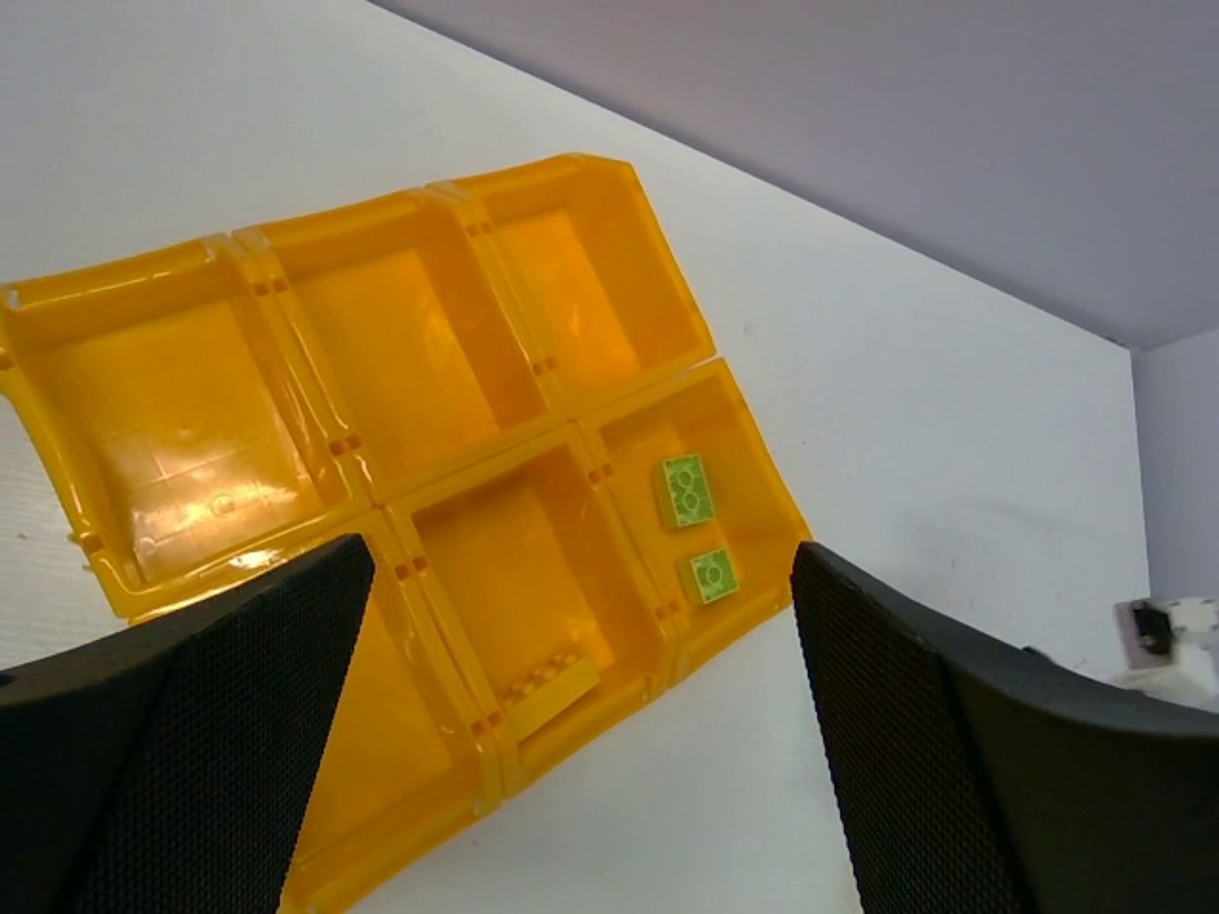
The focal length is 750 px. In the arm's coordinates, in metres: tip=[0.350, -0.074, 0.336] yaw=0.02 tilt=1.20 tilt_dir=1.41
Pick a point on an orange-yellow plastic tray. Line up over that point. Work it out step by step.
Orange-yellow plastic tray: at (450, 372)
Where the gripper would land: (358, 626)
Gap right in the image ≈ 0.040 m
Gap up in the image ≈ 0.164 m
Image right, in the arm's axes = (cos(yaw), sin(yaw)) = (cos(0.02), sin(0.02)) = (1.000, 0.020)
Image up, in the arm's axes = (-sin(yaw), cos(yaw)) = (-0.020, 1.000)
Move = gap right × image right + gap up × image up = 0.040 × (1.000, 0.020) + 0.164 × (-0.020, 1.000) = (0.037, 0.165) m
Goal = tip + move = (0.350, -0.074) + (0.037, 0.165) = (0.387, 0.091) m
Length of the move = √(0.037² + 0.165²) = 0.169 m
Lined up before the move (within 0.02 m)? 0.169 ≥ 0.02, so no
